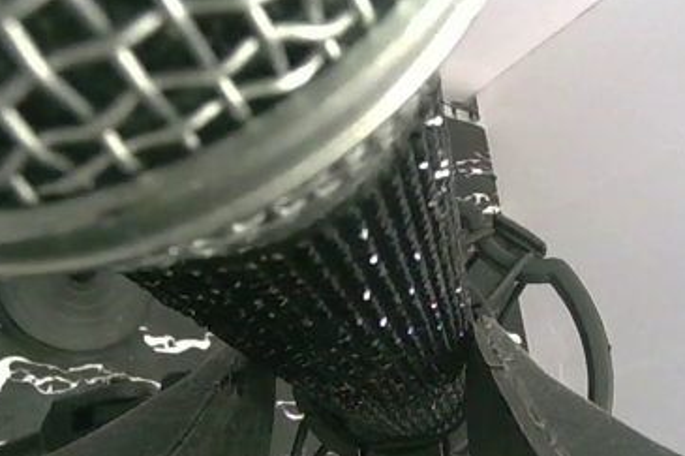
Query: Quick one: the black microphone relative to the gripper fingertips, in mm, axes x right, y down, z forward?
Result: (-16, -33, -102)
